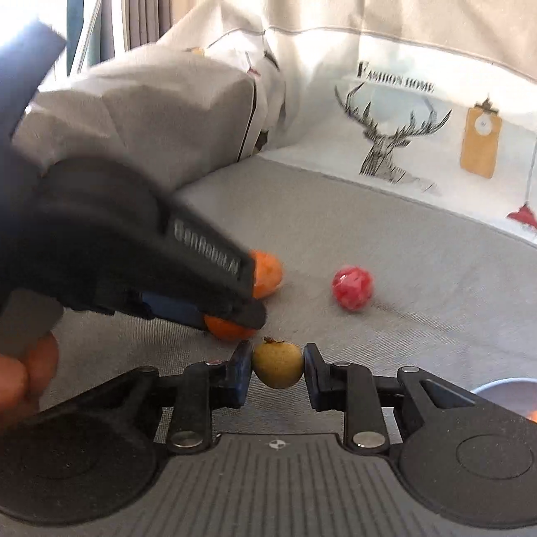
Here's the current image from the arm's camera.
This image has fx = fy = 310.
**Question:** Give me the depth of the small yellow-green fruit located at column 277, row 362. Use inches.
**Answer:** 4.8 in

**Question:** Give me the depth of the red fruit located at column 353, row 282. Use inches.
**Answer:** 8.6 in

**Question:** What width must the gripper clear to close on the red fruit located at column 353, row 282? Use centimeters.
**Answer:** 3.0 cm

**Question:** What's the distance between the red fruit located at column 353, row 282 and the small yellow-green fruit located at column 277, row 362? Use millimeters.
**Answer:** 115 mm

